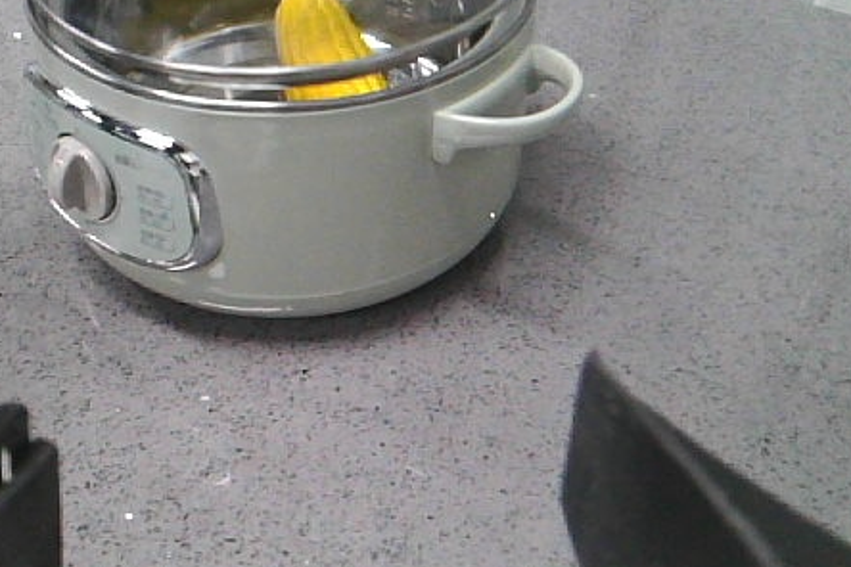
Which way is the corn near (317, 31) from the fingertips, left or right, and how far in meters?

Something like 0.009 meters right.

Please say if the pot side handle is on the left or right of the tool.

Right, as far as I can tell.

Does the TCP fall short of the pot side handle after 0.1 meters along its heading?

yes

